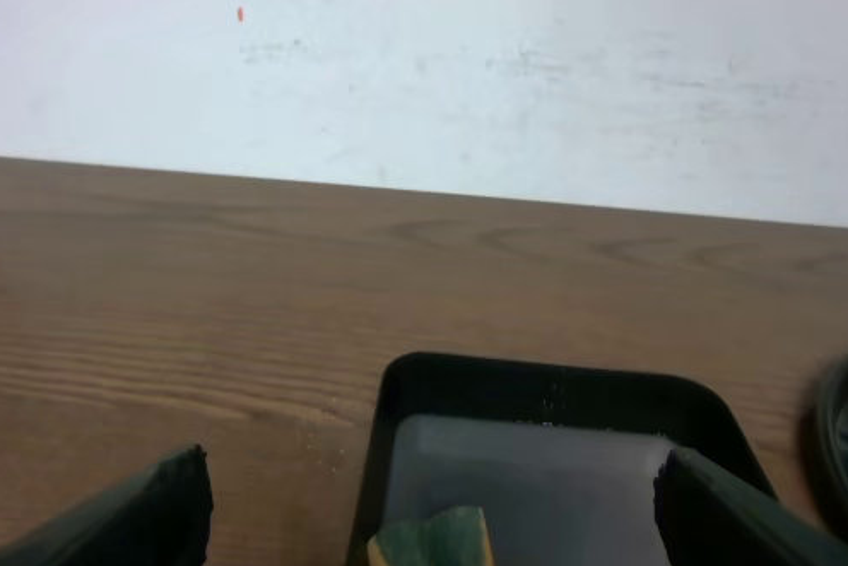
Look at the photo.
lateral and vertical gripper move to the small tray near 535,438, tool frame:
Right 5.8 cm and down 14.7 cm
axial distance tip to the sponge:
7.8 cm
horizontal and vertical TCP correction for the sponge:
Right 0.0 cm and down 12.1 cm
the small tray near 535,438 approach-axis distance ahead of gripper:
17.2 cm
